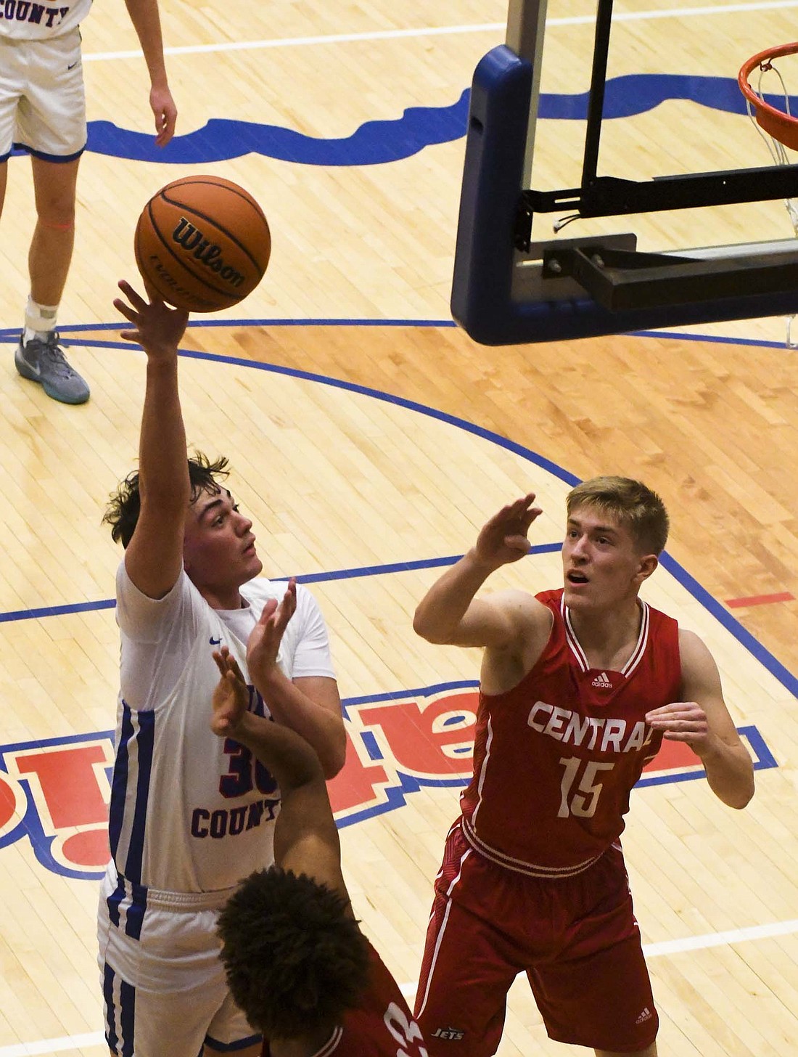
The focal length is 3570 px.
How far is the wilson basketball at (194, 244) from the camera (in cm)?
783.2
